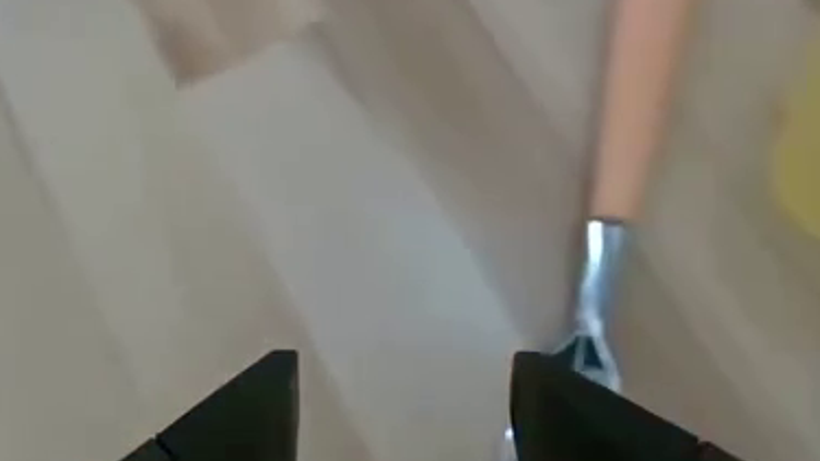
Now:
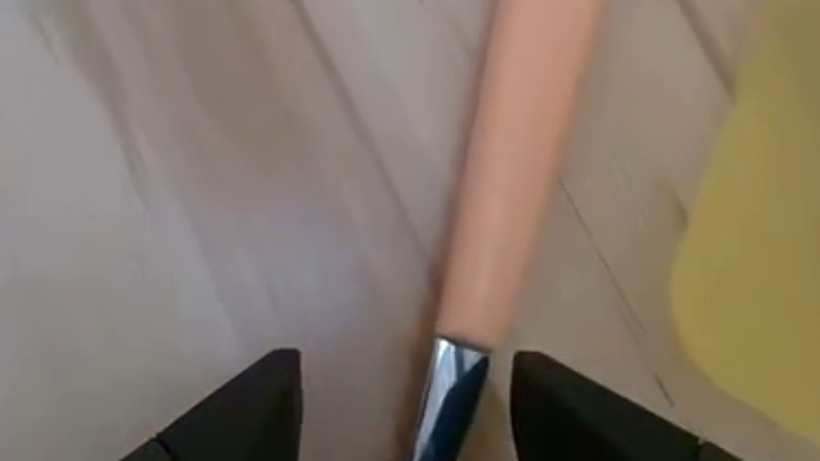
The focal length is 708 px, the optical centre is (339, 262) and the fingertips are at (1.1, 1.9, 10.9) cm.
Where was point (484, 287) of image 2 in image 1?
[618, 178]
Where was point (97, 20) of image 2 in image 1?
[344, 51]
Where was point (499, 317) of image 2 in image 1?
[633, 202]
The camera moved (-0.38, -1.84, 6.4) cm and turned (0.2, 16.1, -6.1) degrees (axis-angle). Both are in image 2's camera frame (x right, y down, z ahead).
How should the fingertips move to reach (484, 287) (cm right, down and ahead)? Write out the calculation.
Same point in image 1: (618, 178)
Lens distortion: small
Corrected for the turn = (618, 178) rotated by (-0.2, -16.1, 6.1) degrees = (413, 204)
Parallax in y = 204 - 287 = -83 px
Pixels from centre = 204 - 262 = -58 px
Depth = (focal length * move down - pixels from centre * move ahead) / parallax = (708 * (-1.84) - (-58) * 6.4) / (-83) = (-1302.72 - (-371.2)) / (-83) = -931.52 / (-83) = 11.2 cm
Right of the camera = (x - centre x) * depth / focal length = (484 - 339) * 11.2 / 708 = 2.3 cm
Down from the camera = (y - centre y) * depth / focal length = (287 - 262) * 11.2 / 708 = 0.4 cm
Offset = (right, down, depth) - fingertips = (2.3, 0.4, 11.2) - (1.1, 1.9, 10.9) = (1.2, -1.5, 0.3) cm
Between the fingers? maybe
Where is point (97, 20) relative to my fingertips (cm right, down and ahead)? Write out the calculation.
Same point in image 1: (344, 51)
Lens distortion: small
Corrected for the turn = (344, 51) rotated by (-0.2, -16.1, 6.1) degrees = (164, 38)
Parallax in x = 164 - 97 = 67 px
Pixels from centre = 164 - 339 = -175 px
Depth = (focal length * move right - pixels from centre * move ahead) / parallax = (708 * (-0.38) - (-175) * 6.4) / 67 = (-269.04 - (-1120)) / 67 = 850.96 / 67 = 12.7 cm
Right of the camera = (x - centre x) * depth / focal length = (97 - 339) * 12.7 / 708 = -4.3 cm
Down from the camera = (y - centre y) * depth / focal length = (20 - 262) * 12.7 / 708 = -4.3 cm
Offset = (right, down, depth) - fingertips = (-4.3, -4.3, 12.7) - (1.1, 1.9, 10.9) = (-5.4, -6.2, 1.8) cm
Between the fingers? no
